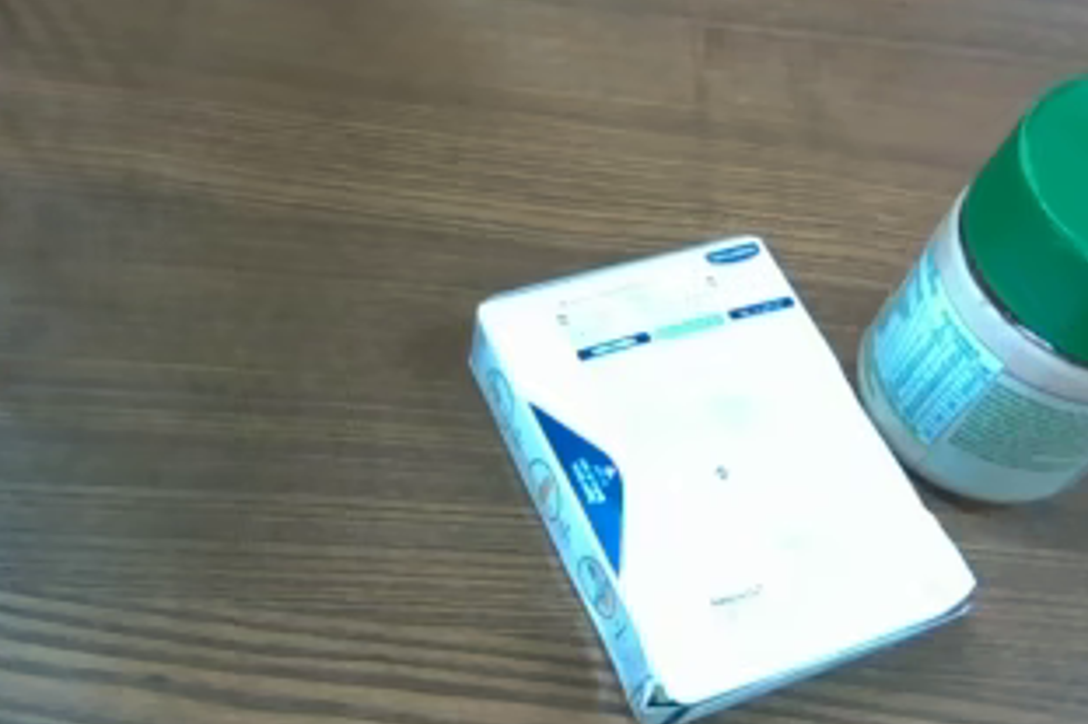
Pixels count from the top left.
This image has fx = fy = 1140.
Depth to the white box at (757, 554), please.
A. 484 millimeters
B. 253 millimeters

B

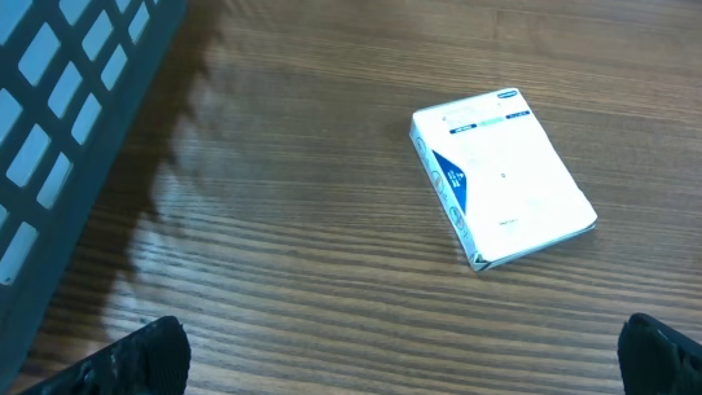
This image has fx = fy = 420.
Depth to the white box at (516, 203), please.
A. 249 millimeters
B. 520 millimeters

A

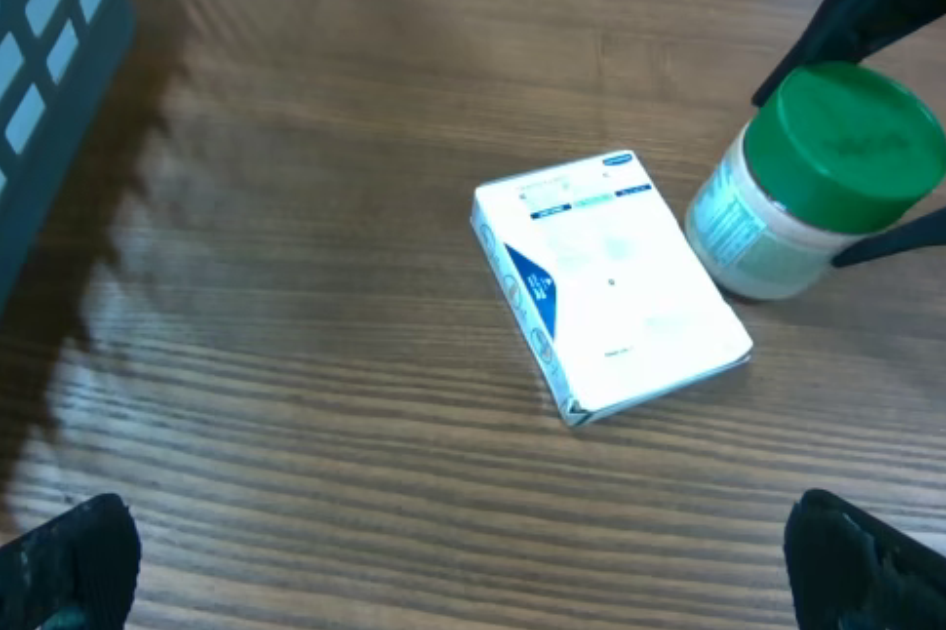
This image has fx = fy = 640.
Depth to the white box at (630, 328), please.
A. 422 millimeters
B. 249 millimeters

B

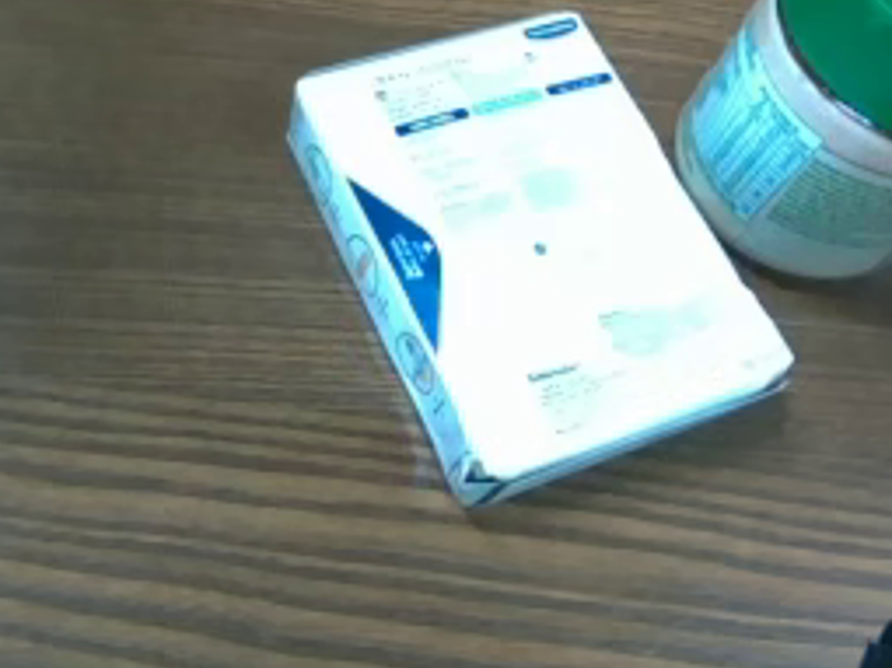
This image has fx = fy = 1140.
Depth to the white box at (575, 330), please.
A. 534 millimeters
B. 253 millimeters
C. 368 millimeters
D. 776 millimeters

B

